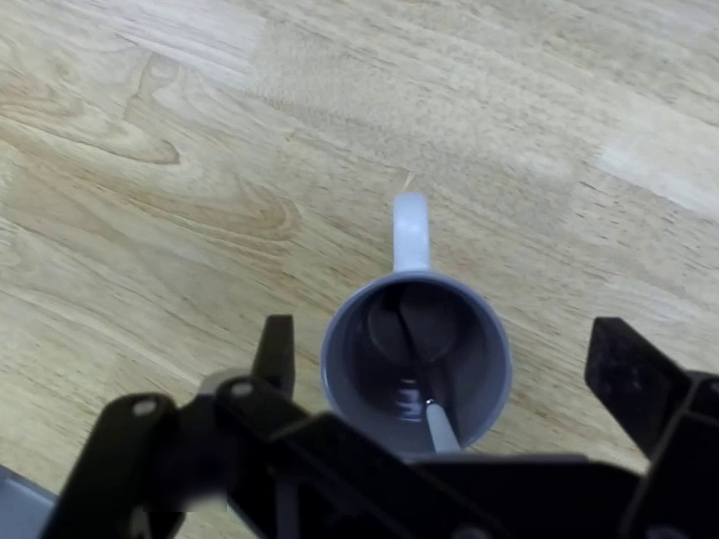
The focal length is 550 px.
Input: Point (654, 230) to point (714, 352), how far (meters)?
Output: About 0.09 meters.
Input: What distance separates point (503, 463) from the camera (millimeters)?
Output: Approximately 97 millimeters.
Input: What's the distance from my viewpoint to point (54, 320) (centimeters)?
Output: Around 39 centimeters.
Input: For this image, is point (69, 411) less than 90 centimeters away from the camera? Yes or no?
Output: yes
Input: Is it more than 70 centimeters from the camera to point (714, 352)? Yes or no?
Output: no
